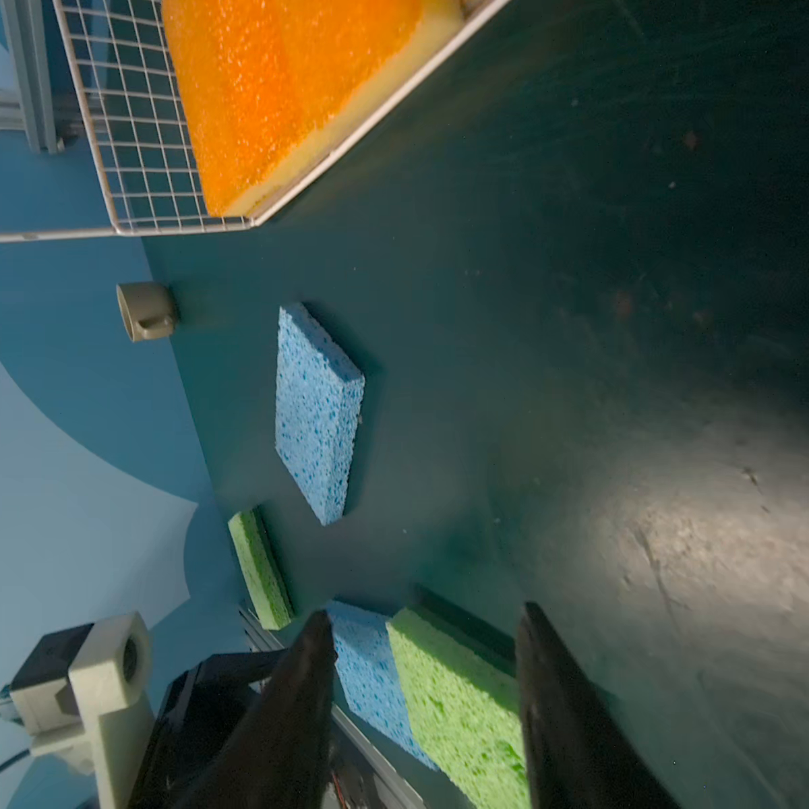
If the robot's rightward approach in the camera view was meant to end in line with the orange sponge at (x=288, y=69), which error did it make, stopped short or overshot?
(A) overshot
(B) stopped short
A
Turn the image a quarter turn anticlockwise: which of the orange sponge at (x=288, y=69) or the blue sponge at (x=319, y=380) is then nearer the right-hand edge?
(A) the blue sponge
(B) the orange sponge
A
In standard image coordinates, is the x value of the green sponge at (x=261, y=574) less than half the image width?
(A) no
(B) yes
B
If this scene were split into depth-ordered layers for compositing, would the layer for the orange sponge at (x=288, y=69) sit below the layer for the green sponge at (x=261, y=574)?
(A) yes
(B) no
B
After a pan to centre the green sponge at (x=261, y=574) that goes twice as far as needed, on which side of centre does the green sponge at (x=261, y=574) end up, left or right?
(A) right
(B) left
A
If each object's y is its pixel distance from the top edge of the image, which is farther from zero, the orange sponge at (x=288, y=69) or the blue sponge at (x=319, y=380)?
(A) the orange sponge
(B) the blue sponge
B
